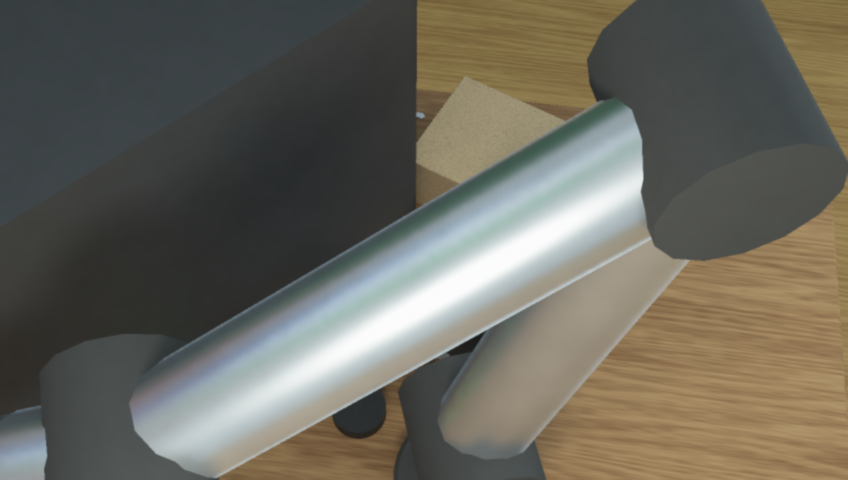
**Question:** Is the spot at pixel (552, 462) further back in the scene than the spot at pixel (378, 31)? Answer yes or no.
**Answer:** yes

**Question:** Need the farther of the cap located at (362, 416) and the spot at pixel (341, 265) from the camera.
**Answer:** cap located at (362, 416)

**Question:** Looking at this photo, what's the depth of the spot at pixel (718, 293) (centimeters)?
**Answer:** 107.2

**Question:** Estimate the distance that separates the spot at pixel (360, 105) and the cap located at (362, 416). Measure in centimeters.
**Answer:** 29.1

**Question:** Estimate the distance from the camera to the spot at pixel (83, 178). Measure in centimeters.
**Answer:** 71.0

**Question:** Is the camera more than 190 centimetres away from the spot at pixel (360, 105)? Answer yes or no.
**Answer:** no

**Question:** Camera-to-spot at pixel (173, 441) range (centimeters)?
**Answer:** 58.6

